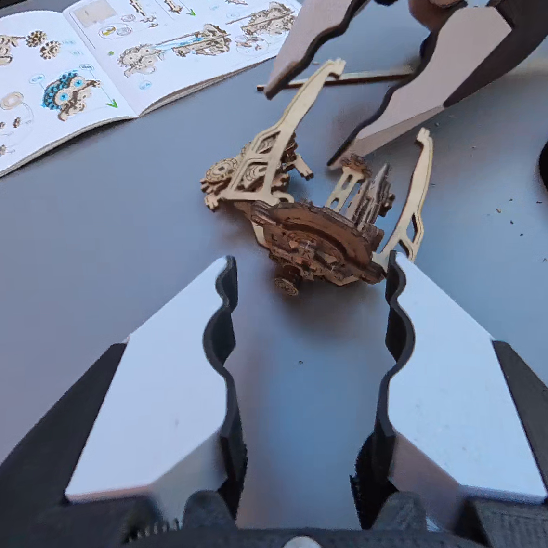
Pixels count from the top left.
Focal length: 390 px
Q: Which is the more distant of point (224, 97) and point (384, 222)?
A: Between point (384, 222) and point (224, 97), the one that lies farther from the camera is point (224, 97).
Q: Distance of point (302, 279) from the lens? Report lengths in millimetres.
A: The camera sees point (302, 279) at a depth of 187mm.
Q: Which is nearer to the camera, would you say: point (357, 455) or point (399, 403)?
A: Comparing point (357, 455) with point (399, 403), the nearer to the camera is point (399, 403).
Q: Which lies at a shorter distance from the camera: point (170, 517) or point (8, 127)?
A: When point (170, 517) and point (8, 127) are compared by distance to the camera, the closer is point (170, 517).
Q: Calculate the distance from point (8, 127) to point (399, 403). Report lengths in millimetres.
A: The Euclidean distance from point (8, 127) to point (399, 403) measures 286mm.
